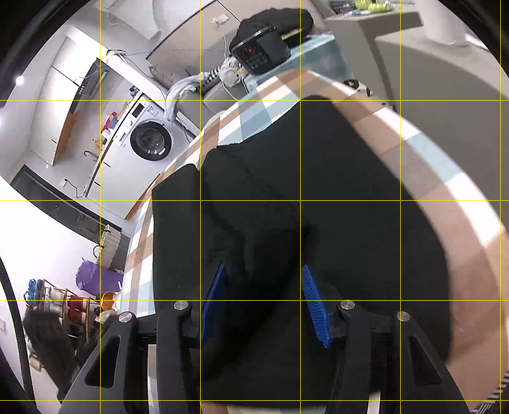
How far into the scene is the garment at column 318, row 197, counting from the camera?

6.5 inches.

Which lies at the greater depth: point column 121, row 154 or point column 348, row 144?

Point column 121, row 154.

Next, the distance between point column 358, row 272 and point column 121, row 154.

92.3 inches.

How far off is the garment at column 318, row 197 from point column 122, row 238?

64.8 inches.

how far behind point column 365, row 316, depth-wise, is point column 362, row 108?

4.9 inches.

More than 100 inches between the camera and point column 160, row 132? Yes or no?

No.

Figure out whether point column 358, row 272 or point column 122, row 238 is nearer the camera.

Point column 358, row 272.

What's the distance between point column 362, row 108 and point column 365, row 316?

9.1 inches.

